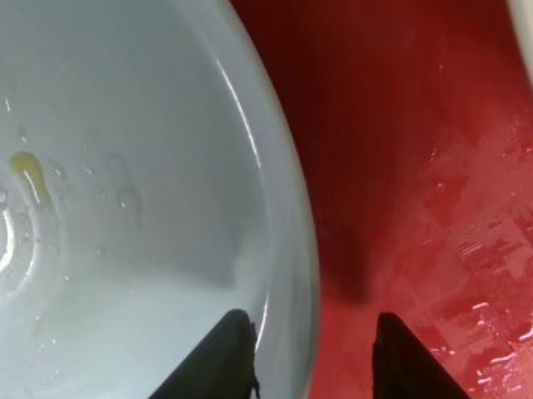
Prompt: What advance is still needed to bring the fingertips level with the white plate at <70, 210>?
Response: 26 millimetres in the pointing direction.

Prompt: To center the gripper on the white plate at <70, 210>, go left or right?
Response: left

